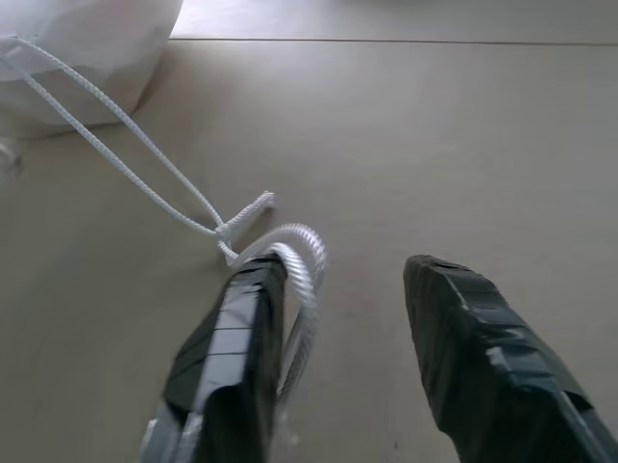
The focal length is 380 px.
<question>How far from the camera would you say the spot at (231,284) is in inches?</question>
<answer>~2.9 inches</answer>
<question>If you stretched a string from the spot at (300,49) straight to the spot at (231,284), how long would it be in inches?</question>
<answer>~9.3 inches</answer>
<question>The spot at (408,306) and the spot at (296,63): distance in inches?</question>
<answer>~8.2 inches</answer>
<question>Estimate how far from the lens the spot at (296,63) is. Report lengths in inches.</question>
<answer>~10.0 inches</answer>
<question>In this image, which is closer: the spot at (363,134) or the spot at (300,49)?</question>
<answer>The spot at (363,134)</answer>
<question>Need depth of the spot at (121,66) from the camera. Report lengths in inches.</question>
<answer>~8.4 inches</answer>
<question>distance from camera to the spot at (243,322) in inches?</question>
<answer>~2.5 inches</answer>
